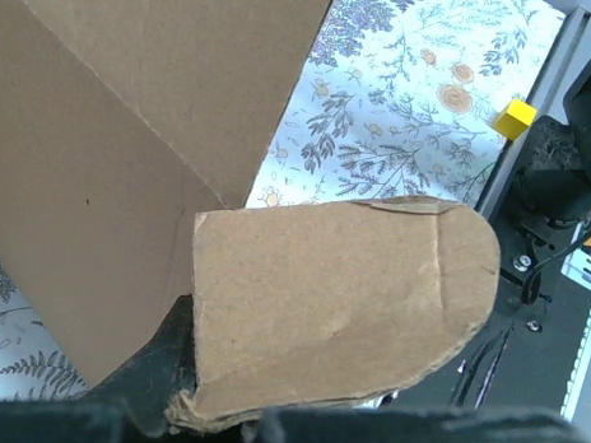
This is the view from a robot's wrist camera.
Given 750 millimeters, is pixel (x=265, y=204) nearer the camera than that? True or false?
true

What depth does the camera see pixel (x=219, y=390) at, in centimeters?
8.1 centimeters

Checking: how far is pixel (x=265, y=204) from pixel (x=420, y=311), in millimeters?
372 millimeters

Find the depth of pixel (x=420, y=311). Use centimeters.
8.6 centimeters

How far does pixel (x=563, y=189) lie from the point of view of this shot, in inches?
19.1 inches

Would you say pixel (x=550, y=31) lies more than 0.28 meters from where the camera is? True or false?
true

